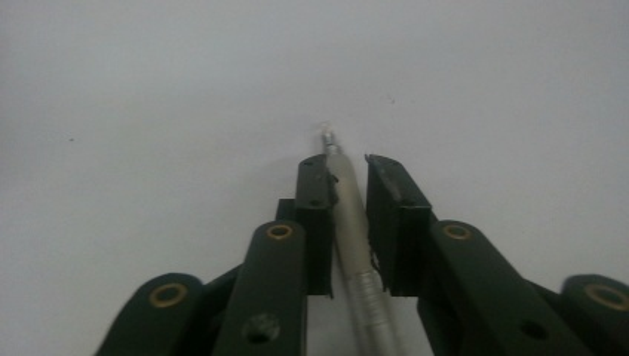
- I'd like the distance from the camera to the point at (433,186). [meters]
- 0.12 meters
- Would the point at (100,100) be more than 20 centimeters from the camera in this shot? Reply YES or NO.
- NO
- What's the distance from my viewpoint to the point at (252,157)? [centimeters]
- 12 centimeters
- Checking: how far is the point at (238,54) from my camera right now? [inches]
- 5 inches
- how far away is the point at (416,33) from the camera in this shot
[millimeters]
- 146 millimeters
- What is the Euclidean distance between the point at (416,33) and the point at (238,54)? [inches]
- 3 inches
